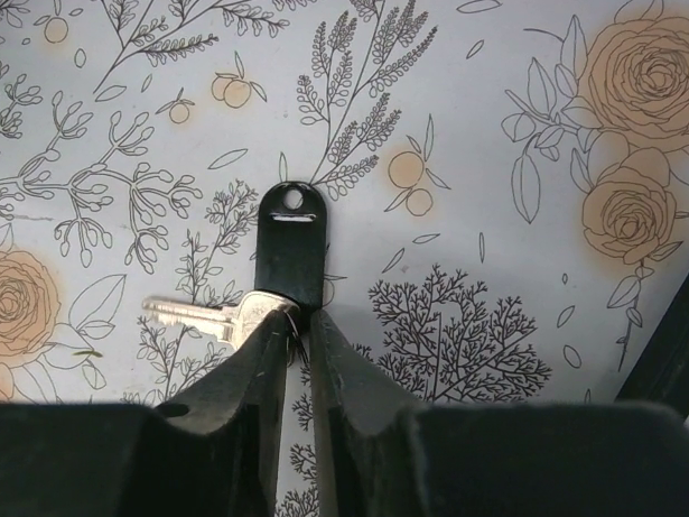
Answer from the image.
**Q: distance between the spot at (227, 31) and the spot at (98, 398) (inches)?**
5.1

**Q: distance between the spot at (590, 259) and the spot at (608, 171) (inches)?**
1.1

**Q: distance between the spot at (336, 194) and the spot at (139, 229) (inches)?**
2.6

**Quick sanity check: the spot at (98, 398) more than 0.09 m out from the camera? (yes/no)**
yes

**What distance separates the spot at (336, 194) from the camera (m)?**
0.154

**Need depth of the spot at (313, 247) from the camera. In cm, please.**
15.2

